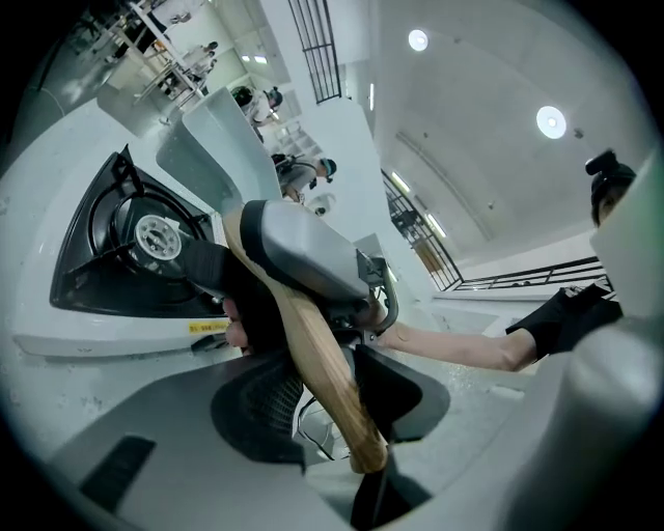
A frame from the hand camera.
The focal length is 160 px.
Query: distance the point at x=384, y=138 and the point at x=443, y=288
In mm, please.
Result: 6285 mm
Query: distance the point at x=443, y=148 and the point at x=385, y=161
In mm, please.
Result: 3218 mm
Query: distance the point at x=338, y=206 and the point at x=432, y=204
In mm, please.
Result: 5665 mm
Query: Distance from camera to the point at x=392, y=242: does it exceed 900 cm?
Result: no
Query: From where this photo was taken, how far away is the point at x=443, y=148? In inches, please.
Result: 154.9 in
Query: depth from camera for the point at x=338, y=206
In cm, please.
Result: 261.5 cm
